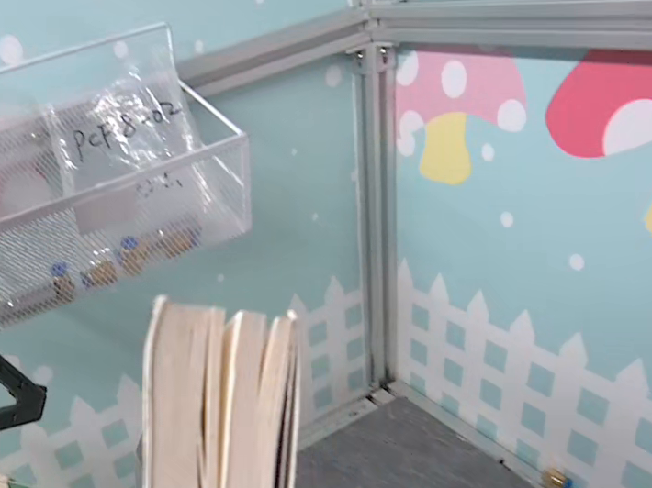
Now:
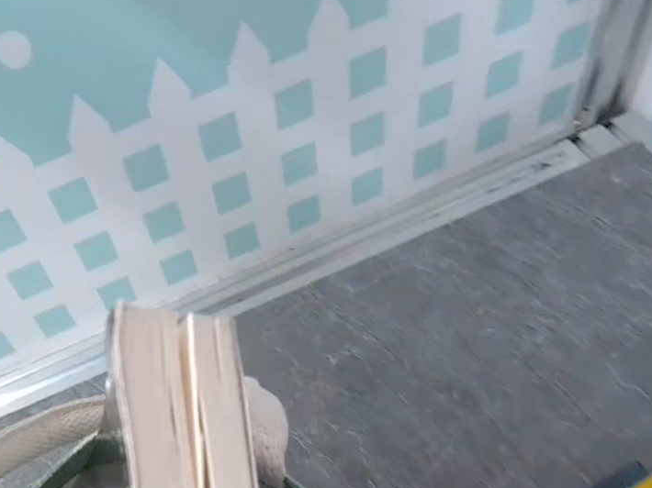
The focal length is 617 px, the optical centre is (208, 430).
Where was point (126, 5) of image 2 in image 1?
[105, 351]
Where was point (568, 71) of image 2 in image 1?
[357, 361]
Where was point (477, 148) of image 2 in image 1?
[316, 406]
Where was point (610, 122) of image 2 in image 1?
[387, 387]
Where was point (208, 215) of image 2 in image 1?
hidden
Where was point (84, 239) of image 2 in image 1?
[75, 481]
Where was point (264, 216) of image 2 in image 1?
hidden
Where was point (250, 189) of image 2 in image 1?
hidden
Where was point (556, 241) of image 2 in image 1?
[364, 453]
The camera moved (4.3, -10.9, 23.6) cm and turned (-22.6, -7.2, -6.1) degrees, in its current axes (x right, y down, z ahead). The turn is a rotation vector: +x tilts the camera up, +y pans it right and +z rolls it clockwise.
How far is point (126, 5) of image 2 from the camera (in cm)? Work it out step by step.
Match in image 1: (105, 351)
Lens distortion: small, but non-square pixels can throw off triangulation
Depth by eye ≈ 37.9 cm
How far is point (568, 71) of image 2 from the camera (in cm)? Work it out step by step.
Match in image 1: (357, 361)
Lens distortion: small, but non-square pixels can throw off triangulation
Depth by eye ≈ 52.3 cm
